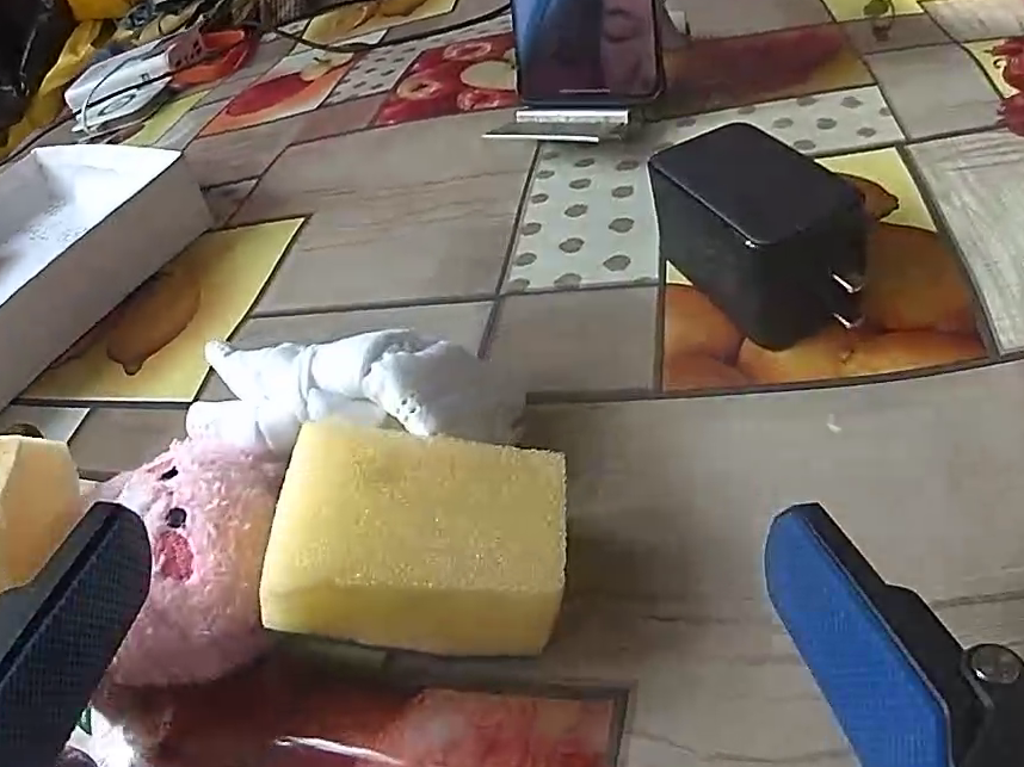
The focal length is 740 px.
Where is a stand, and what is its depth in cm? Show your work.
Location: (573, 124)
Opposite edges: (501, 125), (635, 126)
Size in pixels = sqrt((635 - 501)^2 + (126 - 125)^2) = 134 px
Physical size ≈ 5.9 cm
Depth = focal length * physical size / size in pixels = 740 * 5.9 / 134 = 32.6 cm
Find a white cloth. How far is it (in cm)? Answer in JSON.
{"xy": [372, 381], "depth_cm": 17.2}
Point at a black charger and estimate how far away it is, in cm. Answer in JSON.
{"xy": [765, 226], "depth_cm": 17.9}
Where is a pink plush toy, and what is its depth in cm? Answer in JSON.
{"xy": [192, 582], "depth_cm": 14.2}
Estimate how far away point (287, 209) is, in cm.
34.8
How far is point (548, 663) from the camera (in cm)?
14.1
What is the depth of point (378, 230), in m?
0.31
